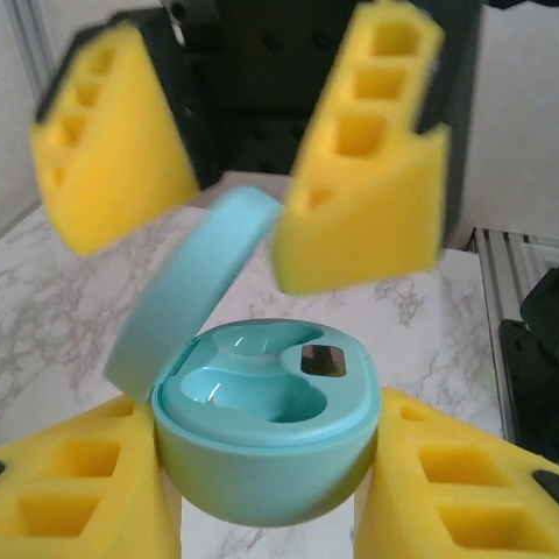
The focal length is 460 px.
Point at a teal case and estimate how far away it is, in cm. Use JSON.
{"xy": [267, 404], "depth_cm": 7.5}
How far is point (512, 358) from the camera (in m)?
0.506
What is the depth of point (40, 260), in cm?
64.8
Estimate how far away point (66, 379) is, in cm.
49.2
